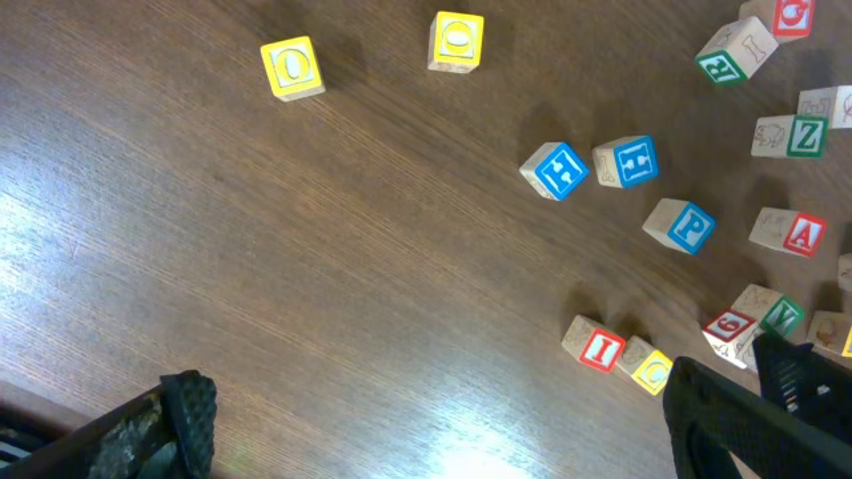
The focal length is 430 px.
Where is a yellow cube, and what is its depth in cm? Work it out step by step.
Pixel: (290, 65)
Endpoints: (268, 75), (316, 62)
Size in the image = sqrt((316 - 268)**2 + (75 - 62)**2) = 50 px
Real size ~ 3.0 cm
Depth = focal length * real size / size in the image = 430 * 3.0 / 50 = 25.8 cm
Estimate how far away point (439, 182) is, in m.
0.320
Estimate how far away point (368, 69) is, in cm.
29.8
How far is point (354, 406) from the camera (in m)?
0.345
